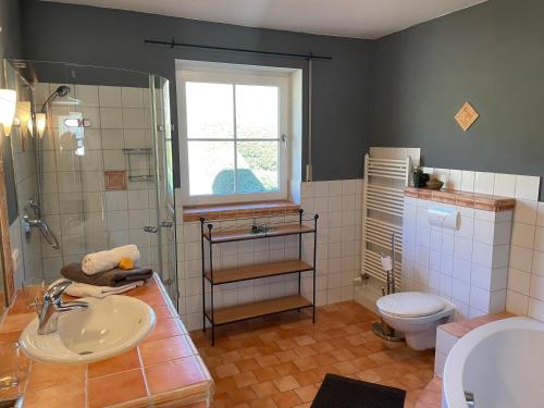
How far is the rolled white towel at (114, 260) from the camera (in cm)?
193.0
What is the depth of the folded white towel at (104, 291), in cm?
180.8
